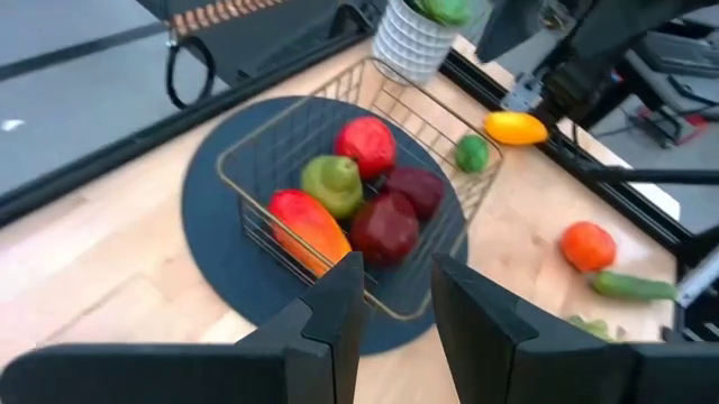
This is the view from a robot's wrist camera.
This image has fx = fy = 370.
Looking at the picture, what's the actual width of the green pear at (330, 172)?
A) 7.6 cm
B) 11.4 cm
A
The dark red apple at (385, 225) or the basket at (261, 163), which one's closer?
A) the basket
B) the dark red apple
B
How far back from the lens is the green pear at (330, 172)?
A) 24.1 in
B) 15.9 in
B
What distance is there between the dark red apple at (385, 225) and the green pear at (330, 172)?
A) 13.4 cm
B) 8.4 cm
B
